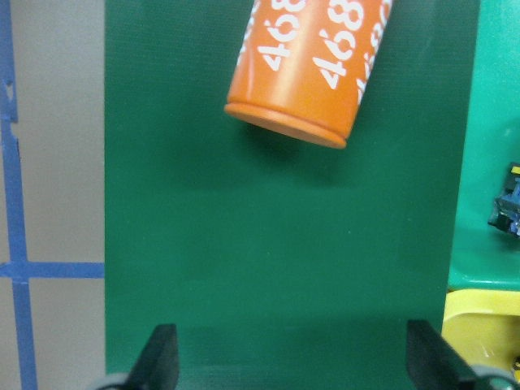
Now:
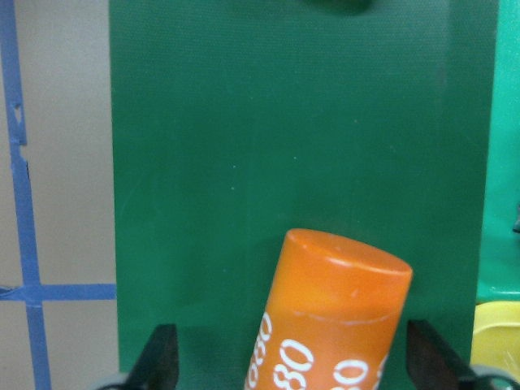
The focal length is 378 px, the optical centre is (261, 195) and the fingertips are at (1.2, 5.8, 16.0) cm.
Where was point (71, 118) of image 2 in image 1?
[63, 97]
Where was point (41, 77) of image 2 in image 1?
[34, 56]
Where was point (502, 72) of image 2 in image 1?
[483, 68]
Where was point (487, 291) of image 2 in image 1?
[460, 279]
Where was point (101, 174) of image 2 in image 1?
[91, 154]
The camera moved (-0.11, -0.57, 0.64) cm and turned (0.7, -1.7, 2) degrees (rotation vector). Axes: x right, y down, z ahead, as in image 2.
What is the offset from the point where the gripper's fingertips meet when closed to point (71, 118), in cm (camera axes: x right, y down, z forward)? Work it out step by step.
Match in image 1: (63, 97)
Lens distortion: small
Without the rotation = (63, 97) rotated by (-0.7, 1.7, -2) degrees = (74, 110)
Shift in y = 110 − 118 = -8 px, too small to triangulate
Depth ≈ 21.4 cm
Right of the camera = (x − centre x) × depth / focal length = (71 − 261) × 21.4 / 378 = -10.8 cm
Down from the camera = (y − centre y) × depth / focal length = (118 − 195) × 21.4 / 378 = -4.4 cm
From the fingertips = (right, down, depth) − fingertips = (-10.8, -4.4, 21.4) − (1.2, 5.8, 16.0) = (-12.0, -10.2, 5.4) cm
Is that point where the fingertips would close? no
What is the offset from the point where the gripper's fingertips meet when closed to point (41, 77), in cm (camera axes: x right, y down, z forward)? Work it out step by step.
Match in image 1: (34, 56)
Lens distortion: small
Without the rotation = (34, 56) rotated by (-0.7, 1.7, -2) degrees = (45, 71)
Shift in y = 71 − 77 = -6 px, too small to triangulate
Depth ≈ 21.1 cm
Right of the camera = (x − centre x) × depth / focal length = (41 − 261) × 21.1 / 378 = -12.3 cm
Down from the camera = (y − centre y) × depth / focal length = (77 − 195) × 21.1 / 378 = -6.6 cm
From the fingertips = (right, down, depth) − fingertips = (-12.3, -6.6, 21.1) − (1.2, 5.8, 16.0) = (-13.5, -12.4, 5.1) cm
Is that point where the fingertips would close? no
